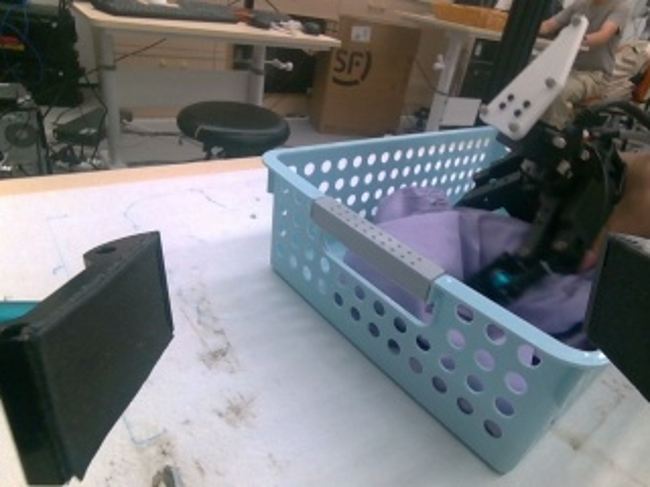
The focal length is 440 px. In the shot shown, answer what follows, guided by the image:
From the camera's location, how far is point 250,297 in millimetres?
284

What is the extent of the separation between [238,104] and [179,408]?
1291 mm

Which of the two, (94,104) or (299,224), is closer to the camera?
(299,224)

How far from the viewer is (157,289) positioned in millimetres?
86

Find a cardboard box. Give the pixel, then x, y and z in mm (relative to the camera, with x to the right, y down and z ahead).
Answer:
(368, 76), at (260, -993, 2601)

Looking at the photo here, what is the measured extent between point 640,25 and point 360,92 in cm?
226.8

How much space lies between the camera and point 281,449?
197 mm

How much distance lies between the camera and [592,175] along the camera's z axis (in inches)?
10.38

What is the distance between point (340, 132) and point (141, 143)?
3.827ft

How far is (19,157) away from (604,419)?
164.2cm

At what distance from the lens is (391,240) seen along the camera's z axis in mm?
206

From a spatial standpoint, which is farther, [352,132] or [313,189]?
[352,132]

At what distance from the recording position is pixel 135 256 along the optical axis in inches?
3.08

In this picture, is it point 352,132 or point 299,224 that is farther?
point 352,132

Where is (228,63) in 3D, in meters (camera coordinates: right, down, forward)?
(-0.505, -0.944, 2.323)

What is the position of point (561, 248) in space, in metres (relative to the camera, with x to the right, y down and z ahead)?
(0.143, 0.003, 0.261)

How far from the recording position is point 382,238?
0.206 metres

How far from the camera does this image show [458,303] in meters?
0.186
